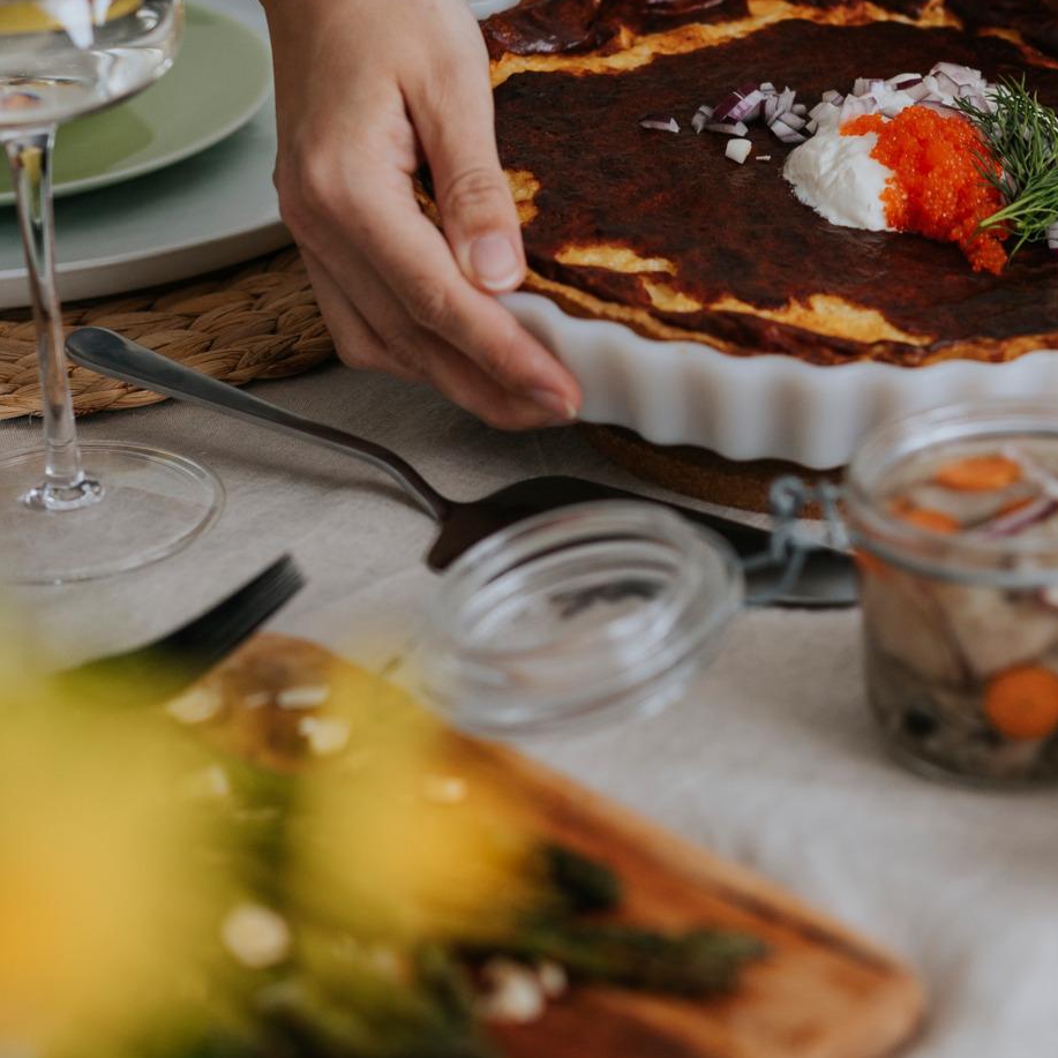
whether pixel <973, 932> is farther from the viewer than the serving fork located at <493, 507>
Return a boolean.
false
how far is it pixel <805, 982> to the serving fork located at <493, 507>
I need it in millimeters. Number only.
215
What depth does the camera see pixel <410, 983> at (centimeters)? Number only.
86.4
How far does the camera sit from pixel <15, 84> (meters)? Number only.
0.985
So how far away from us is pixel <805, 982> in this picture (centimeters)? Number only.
87.5
